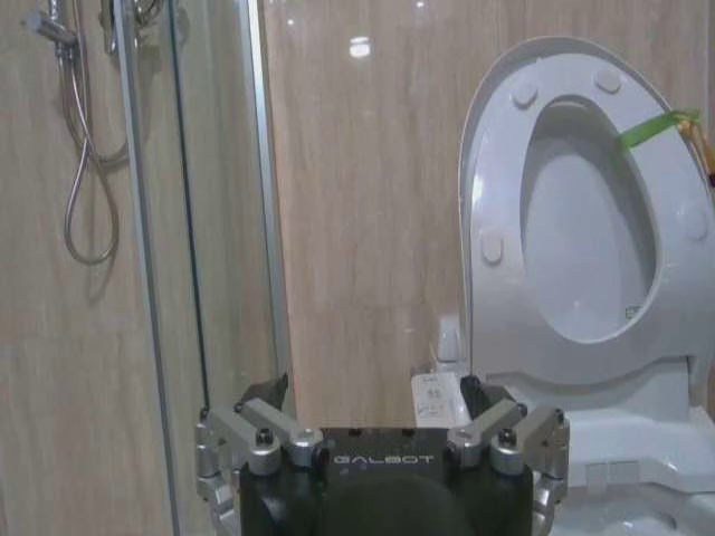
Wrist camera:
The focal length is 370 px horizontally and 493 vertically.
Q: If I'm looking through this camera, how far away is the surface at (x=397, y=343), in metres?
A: 0.901 metres
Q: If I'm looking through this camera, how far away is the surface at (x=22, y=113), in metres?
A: 0.985 metres
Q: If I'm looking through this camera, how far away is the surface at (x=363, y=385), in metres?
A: 0.902 metres
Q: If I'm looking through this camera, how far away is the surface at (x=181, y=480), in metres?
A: 0.536 metres
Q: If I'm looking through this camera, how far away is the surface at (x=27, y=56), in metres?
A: 0.981 metres
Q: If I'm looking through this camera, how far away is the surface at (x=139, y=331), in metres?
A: 0.980 metres
